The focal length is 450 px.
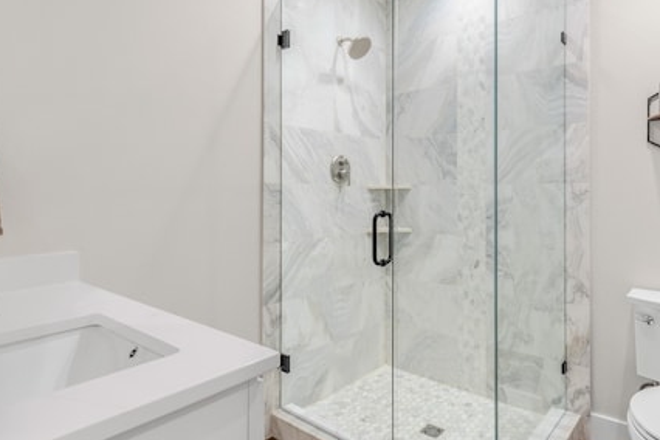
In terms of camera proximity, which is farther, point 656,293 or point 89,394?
point 656,293

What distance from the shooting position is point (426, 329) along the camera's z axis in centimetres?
241

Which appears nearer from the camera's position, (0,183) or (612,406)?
(0,183)

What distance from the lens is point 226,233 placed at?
2.06 m

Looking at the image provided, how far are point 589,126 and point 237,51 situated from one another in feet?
5.82

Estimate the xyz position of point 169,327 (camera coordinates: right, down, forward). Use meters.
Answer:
(-0.34, 0.23, 1.02)

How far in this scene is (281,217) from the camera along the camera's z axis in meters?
2.28

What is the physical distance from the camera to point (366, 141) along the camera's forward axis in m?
2.54

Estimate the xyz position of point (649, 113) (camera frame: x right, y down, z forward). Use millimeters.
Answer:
(1507, -499, 1969)

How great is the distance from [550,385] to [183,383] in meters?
2.03

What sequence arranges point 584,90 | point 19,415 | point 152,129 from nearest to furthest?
point 19,415 → point 152,129 → point 584,90

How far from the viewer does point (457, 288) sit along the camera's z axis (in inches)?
92.4

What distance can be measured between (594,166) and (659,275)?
588 millimetres

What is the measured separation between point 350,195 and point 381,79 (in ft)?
2.20

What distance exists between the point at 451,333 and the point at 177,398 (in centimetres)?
190

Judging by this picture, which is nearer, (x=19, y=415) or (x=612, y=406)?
(x=19, y=415)

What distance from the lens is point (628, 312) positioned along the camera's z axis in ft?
6.92

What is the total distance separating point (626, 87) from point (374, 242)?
58.0 inches

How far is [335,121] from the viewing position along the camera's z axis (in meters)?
2.45

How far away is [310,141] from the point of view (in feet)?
7.78

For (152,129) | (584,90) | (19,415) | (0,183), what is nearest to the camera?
(19,415)

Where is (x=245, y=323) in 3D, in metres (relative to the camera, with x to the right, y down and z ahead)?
(-0.39, 0.47, 2.16)

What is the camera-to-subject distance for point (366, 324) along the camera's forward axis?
265 centimetres
